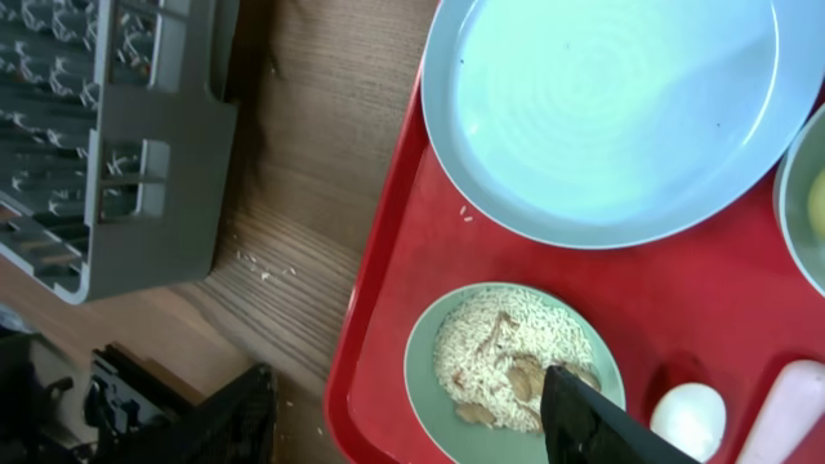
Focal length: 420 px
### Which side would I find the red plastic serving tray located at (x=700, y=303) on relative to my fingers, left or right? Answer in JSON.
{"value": "right"}

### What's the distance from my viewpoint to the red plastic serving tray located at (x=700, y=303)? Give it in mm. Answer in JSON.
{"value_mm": 225}

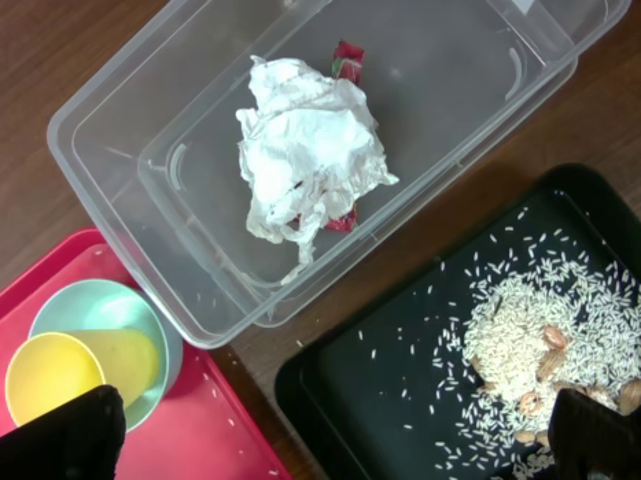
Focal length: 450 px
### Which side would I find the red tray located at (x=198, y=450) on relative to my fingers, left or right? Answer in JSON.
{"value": "left"}

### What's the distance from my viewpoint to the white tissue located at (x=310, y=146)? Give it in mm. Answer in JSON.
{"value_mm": 312}

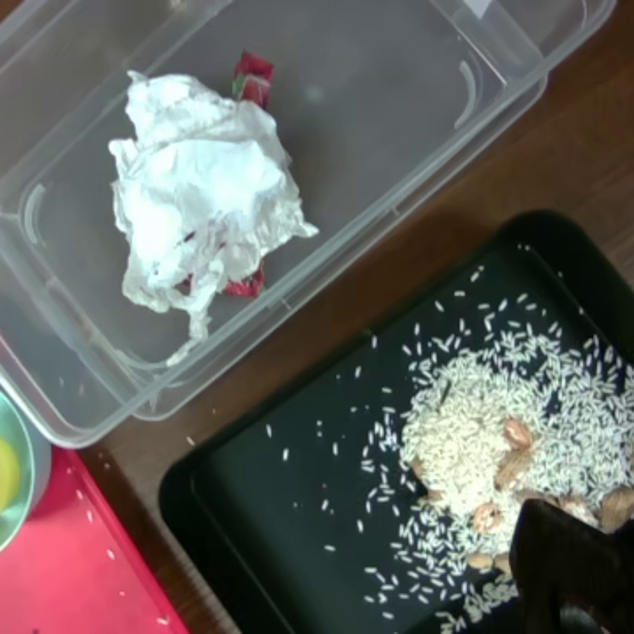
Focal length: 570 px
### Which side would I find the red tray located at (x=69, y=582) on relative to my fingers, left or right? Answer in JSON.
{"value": "left"}

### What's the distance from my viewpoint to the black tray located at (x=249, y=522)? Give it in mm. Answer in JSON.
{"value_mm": 350}

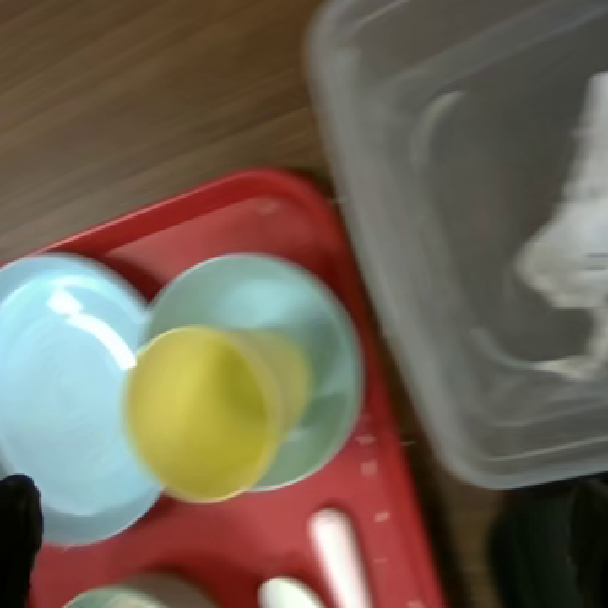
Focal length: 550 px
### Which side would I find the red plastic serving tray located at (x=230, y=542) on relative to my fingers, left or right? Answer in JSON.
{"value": "left"}

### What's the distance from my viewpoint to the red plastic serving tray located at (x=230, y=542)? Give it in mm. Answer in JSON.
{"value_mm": 335}

